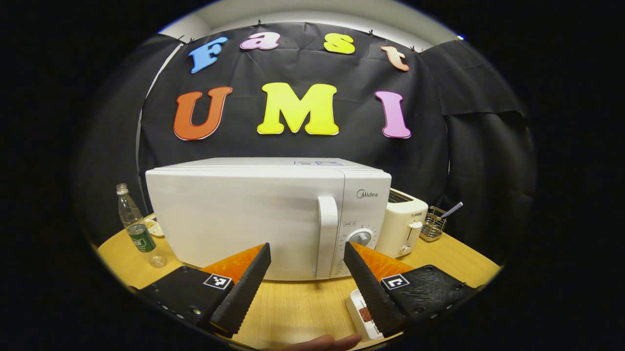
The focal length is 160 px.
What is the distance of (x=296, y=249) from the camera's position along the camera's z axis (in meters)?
0.19

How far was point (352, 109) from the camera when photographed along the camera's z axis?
611 mm

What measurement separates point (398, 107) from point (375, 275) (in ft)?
2.68

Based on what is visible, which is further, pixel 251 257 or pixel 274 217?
pixel 274 217

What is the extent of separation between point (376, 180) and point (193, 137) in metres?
0.72

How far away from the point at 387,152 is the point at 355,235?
58.0 cm

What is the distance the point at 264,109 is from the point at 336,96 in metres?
0.32

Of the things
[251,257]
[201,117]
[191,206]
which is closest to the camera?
[251,257]

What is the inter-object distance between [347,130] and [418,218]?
1.592 ft

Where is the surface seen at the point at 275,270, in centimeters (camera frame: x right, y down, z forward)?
(-5.2, 16.1, 19.4)

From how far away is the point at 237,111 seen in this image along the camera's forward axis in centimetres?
56.3

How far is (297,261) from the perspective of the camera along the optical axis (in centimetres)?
19.3

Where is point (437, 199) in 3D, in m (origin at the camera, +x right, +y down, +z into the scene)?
(0.742, 0.146, 0.679)

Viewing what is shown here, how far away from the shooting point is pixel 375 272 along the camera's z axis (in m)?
0.08

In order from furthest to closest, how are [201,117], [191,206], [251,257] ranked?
[201,117] > [191,206] > [251,257]

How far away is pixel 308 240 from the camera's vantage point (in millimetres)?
186

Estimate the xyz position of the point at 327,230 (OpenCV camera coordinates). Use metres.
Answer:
(0.019, 0.066, 0.163)

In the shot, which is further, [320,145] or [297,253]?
[320,145]

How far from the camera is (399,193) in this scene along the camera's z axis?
0.36 metres

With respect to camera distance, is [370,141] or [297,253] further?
[370,141]

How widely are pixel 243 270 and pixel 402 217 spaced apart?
284mm

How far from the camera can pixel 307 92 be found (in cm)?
59.0

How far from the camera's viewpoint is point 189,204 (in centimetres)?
16.3
